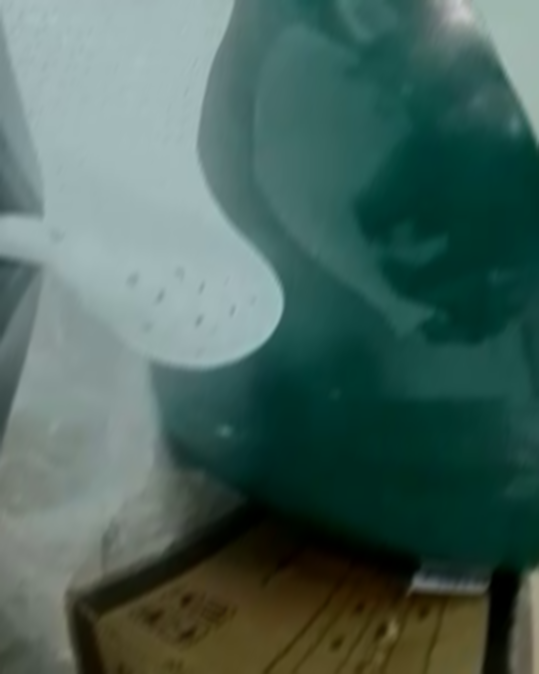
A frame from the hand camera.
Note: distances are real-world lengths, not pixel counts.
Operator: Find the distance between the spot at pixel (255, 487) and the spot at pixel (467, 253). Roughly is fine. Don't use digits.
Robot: Thirty-six centimetres.
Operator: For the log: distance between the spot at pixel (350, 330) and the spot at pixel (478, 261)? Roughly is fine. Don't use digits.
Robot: Twelve centimetres.
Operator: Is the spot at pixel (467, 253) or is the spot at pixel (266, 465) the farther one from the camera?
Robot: The spot at pixel (266, 465).
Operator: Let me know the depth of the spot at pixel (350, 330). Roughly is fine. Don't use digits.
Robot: Thirty-one centimetres.
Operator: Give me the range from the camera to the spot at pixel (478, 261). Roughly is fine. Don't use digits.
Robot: Twenty-four centimetres.
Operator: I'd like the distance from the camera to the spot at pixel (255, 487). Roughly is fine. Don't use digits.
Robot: Forty-five centimetres.
